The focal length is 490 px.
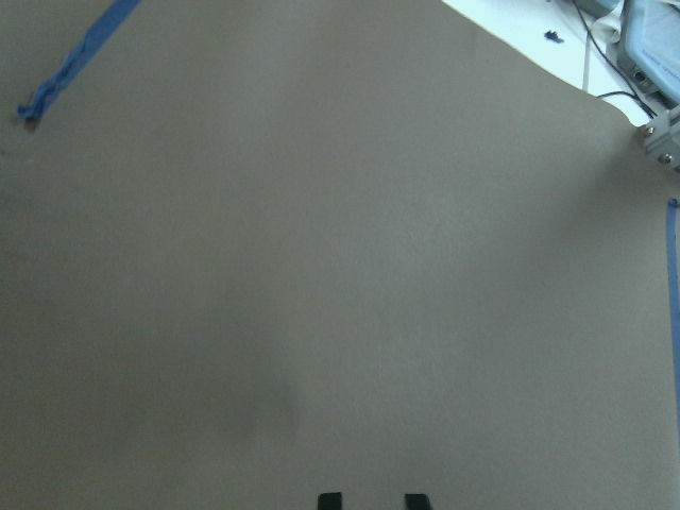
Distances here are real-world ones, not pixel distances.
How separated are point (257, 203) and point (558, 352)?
0.187 meters

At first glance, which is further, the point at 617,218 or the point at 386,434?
the point at 617,218

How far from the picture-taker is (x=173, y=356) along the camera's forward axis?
0.663 ft

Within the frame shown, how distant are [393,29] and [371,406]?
0.849 ft

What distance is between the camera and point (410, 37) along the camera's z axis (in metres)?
0.349

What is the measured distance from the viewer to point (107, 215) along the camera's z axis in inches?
8.48

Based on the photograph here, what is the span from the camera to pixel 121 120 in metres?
0.236

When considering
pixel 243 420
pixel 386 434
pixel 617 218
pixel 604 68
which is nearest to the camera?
pixel 243 420

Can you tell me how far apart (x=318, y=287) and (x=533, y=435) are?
0.134 m

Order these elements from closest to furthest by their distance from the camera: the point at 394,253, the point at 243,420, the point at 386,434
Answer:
the point at 243,420, the point at 386,434, the point at 394,253

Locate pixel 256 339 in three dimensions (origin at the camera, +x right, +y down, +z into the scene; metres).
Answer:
(-0.037, 0.036, 0.218)

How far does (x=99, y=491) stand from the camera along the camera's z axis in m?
0.174

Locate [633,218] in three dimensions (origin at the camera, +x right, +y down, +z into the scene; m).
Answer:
(0.216, -0.029, 0.363)

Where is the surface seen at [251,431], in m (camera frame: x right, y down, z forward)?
(-0.036, 0.071, 0.201)

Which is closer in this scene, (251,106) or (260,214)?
(260,214)

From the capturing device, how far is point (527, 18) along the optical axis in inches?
25.12

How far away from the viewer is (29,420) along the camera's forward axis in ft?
0.573

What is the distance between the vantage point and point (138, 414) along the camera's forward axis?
0.619ft

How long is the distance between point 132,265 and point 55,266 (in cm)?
2.9

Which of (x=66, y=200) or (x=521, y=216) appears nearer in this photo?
(x=66, y=200)

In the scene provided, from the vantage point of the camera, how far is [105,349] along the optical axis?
0.193m

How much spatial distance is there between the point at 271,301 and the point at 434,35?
24.7 cm

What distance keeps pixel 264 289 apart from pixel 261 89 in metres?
0.119
